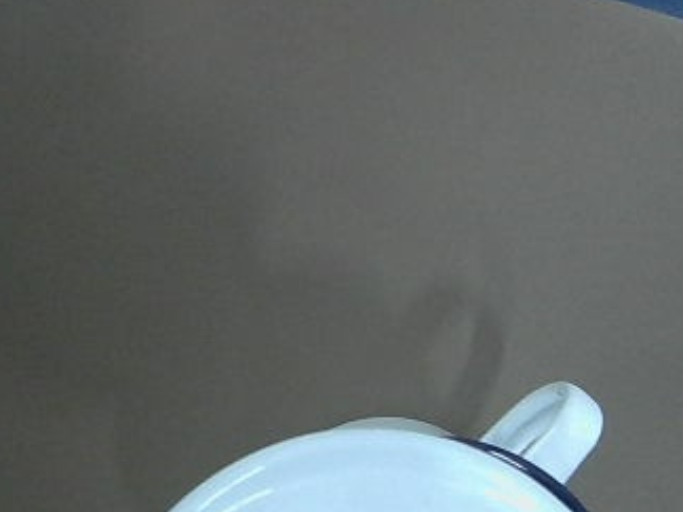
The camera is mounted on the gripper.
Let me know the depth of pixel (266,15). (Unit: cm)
36.9 cm

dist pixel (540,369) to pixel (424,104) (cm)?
10.9 cm

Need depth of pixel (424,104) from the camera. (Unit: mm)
372 mm

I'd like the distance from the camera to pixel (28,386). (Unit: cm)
35.9 cm

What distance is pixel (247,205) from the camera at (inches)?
14.4 in

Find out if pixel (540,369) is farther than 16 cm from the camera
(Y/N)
Y

